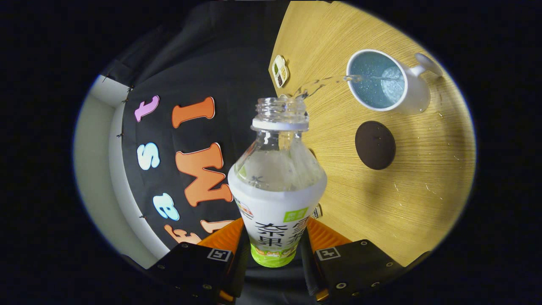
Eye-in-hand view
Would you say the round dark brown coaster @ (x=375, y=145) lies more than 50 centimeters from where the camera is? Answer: no
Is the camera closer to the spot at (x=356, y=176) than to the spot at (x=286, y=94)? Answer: yes
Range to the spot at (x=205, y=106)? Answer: about 70.5 centimeters
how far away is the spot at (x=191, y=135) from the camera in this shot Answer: about 69.2 centimeters
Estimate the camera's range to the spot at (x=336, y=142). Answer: about 41.0 centimeters
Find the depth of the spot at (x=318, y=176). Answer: about 8.1 centimeters
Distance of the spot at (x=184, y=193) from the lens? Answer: about 67.8 centimeters
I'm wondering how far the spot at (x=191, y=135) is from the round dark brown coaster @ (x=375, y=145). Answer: about 84.5 centimeters
